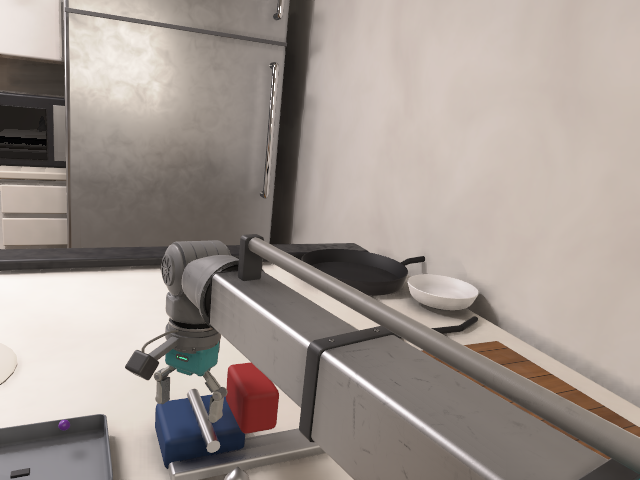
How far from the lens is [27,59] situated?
8.904ft

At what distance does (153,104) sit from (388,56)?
99.5cm

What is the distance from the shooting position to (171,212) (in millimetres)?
2315

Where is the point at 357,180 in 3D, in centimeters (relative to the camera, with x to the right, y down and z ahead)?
(14.7, -23.3, 203.8)

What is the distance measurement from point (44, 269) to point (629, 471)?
141.7 centimetres

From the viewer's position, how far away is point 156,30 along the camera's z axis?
6.876 feet

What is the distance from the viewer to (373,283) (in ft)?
4.624

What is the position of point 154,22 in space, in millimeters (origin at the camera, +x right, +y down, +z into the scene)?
(-659, -866, 2074)

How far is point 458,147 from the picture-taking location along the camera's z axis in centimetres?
150.4

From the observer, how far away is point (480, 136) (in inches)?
56.02

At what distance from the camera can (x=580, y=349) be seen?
1.151 metres

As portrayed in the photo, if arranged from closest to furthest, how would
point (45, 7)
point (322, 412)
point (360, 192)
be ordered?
point (322, 412) < point (360, 192) < point (45, 7)

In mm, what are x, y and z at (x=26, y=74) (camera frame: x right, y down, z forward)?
(-1669, -941, 2961)

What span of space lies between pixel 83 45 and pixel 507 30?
1.559m

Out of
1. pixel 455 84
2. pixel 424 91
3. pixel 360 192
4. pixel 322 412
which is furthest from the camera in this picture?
pixel 360 192

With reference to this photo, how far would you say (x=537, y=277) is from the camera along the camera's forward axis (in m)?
1.255

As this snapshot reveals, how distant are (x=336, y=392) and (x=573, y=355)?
0.988m

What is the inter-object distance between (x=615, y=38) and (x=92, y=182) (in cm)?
189.2

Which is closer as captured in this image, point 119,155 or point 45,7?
point 119,155

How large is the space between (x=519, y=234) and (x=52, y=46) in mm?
2392

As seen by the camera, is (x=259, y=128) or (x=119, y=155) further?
(x=259, y=128)

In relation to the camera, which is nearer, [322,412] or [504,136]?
[322,412]

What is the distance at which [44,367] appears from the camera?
35.70 inches
